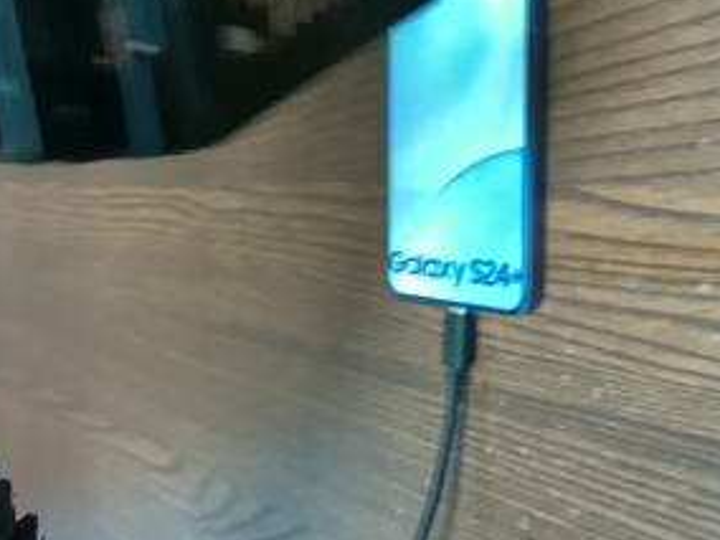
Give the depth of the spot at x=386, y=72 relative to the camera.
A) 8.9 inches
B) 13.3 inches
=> B
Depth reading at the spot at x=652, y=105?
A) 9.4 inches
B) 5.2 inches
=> A
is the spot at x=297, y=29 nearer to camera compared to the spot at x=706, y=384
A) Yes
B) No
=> A
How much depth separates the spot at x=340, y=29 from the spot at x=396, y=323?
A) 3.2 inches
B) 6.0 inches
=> B
